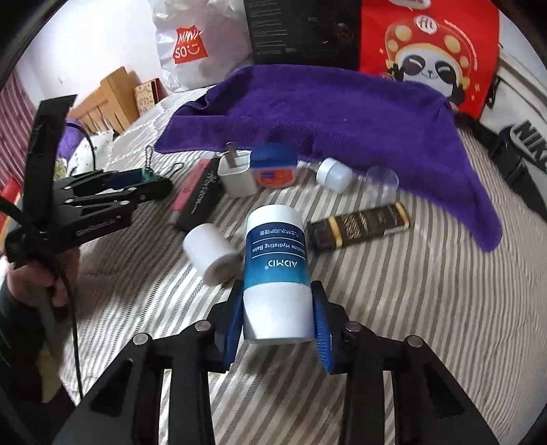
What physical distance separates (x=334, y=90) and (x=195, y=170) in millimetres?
241

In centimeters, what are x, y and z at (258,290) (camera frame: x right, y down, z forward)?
(-0.9, 2.7, 9.5)

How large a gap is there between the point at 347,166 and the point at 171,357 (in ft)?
0.578

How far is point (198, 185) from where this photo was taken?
17.1 cm

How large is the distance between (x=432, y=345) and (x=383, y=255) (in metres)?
0.074

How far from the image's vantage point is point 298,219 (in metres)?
0.122

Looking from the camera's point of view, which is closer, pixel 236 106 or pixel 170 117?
pixel 236 106

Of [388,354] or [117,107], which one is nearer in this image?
[388,354]

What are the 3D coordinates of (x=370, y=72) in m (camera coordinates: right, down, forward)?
(0.152, -0.263, 0.248)

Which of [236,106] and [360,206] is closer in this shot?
[360,206]

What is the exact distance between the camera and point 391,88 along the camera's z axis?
22.4cm

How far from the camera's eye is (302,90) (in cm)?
26.9

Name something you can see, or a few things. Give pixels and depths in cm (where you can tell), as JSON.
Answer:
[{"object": "blue-and-white bottle", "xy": [275, 270], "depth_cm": 9.9}, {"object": "Nike bag", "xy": [523, 113]}, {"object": "bed", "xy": [427, 308], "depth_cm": 10.8}, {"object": "clear cap", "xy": [383, 180]}]

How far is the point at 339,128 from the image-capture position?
205mm

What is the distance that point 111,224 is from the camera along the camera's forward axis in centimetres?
11.7

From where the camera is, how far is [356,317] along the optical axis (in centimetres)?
11.4

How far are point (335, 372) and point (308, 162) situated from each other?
0.167m

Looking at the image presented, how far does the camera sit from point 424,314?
0.348 ft
